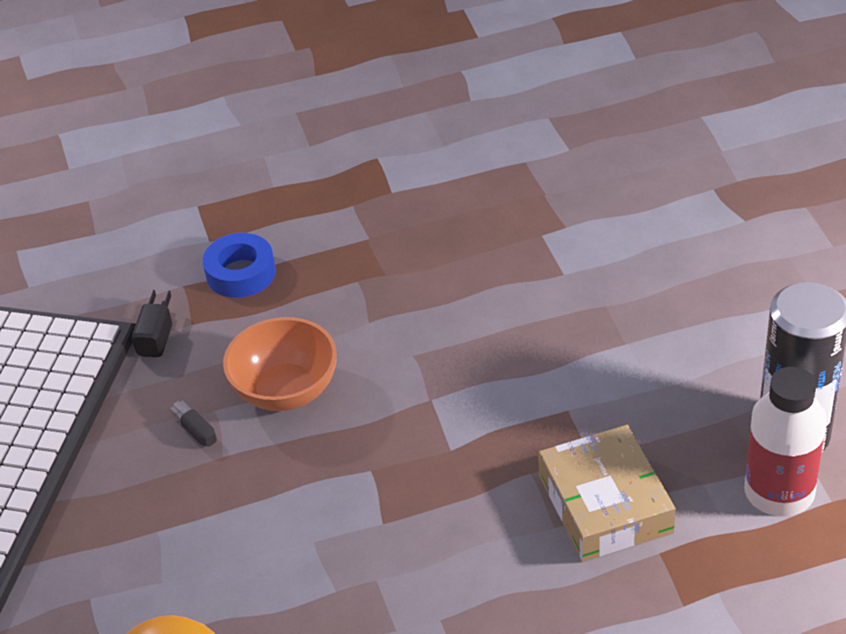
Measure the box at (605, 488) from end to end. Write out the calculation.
Real size ≈ 8.6 cm
Endpoints: (589, 436), (624, 548)
Apparent size = √((624 − 589)² + (548 − 436)²) = 117 px
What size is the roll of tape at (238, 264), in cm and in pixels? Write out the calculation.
Real size ≈ 5.7 cm
Endpoints: (204, 272), (273, 257)
Apparent size = √((273 − 204)² + (272 − 257)²) = 71 px
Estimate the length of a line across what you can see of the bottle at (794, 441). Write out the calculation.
Real size ≈ 4.8 cm
Endpoints: (750, 437), (822, 445)
Apparent size = √((822 − 750)² + (445 − 437)²) = 72 px
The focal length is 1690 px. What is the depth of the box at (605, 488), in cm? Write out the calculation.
Depth = focal length × real size / apparent size = 1690 × 8.6 / 117 = 124.2 cm
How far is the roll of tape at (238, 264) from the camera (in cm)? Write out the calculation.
Depth = focal length × real size / apparent size = 1690 × 5.7 / 71 = 135.7 cm
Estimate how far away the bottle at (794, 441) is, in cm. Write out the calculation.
Depth = focal length × real size / apparent size = 1690 × 4.8 / 72 = 112.7 cm
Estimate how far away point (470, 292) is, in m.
1.36
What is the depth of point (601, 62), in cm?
156.2
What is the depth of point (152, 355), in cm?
132.4
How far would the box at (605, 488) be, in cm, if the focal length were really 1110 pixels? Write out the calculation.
Depth = focal length × real size / apparent size = 1110 × 8.6 / 117 = 81.6 cm
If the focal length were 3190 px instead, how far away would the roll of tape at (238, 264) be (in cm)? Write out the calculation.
Depth = focal length × real size / apparent size = 3190 × 5.7 / 71 = 256.1 cm
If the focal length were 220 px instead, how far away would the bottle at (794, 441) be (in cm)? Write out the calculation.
Depth = focal length × real size / apparent size = 220 × 4.8 / 72 = 14.7 cm
